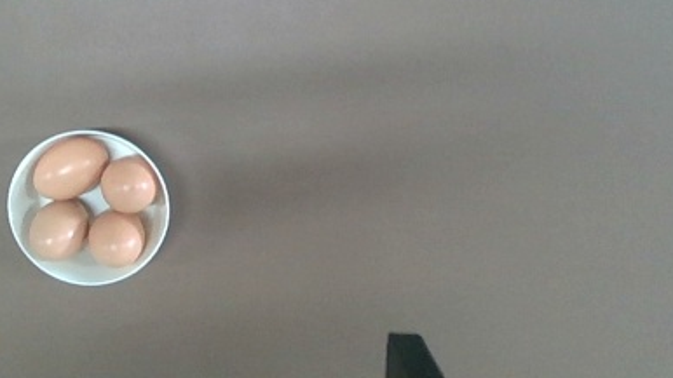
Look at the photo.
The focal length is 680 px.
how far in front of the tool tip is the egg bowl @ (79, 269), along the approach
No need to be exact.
34 cm ahead.
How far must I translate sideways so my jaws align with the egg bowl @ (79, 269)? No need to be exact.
11 cm to the left, more or less.
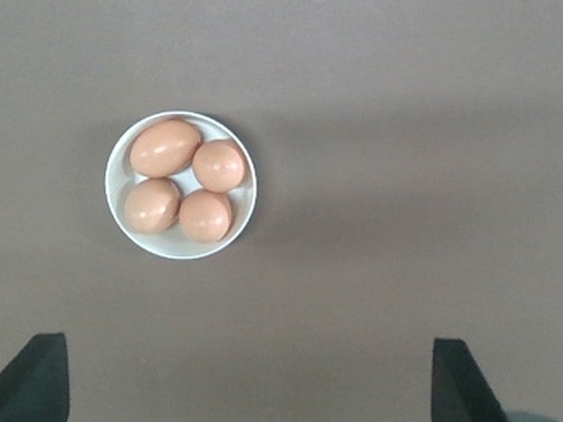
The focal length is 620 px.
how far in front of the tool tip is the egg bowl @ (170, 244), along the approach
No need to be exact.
33 cm ahead.
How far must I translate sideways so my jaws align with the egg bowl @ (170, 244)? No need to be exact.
9 cm to the left, more or less.
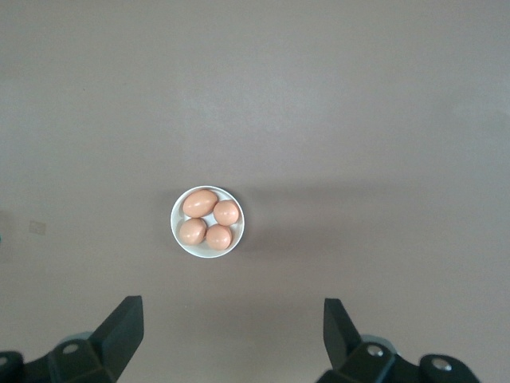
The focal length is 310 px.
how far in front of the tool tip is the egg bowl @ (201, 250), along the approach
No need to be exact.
34 cm ahead.
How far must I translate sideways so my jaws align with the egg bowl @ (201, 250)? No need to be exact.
8 cm to the left, more or less.
